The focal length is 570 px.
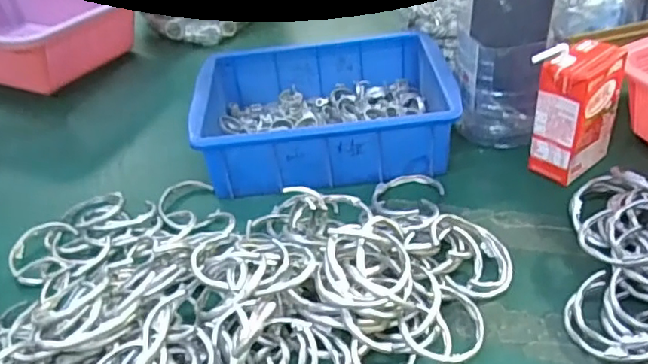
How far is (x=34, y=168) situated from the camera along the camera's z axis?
0.605 meters

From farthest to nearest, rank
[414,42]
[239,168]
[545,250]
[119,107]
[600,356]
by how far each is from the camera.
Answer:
[119,107]
[414,42]
[239,168]
[545,250]
[600,356]

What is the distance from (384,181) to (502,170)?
0.109 metres

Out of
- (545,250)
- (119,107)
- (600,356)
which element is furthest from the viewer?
(119,107)

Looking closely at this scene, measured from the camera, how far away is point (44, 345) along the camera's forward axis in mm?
361

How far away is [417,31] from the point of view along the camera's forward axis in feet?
2.024

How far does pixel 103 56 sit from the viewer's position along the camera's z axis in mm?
766

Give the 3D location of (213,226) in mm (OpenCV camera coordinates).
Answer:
(-99, 40, 515)

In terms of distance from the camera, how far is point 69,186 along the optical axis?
0.578m

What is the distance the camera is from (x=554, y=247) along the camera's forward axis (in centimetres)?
45.4

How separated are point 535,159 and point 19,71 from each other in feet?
1.945

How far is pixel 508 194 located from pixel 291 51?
275 millimetres

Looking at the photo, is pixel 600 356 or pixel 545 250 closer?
pixel 600 356

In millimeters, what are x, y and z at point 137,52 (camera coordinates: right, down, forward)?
(-271, -189, 833)

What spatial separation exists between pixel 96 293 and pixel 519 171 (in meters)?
0.374

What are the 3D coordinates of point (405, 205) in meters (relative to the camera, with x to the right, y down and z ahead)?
(0.072, 0.021, 0.512)

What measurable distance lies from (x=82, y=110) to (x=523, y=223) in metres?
0.536

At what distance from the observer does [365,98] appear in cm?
60.8

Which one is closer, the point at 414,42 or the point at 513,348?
the point at 513,348

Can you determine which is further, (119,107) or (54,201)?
(119,107)

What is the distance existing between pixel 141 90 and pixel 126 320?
424 millimetres

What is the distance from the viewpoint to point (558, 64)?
0.466m

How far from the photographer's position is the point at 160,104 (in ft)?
2.271
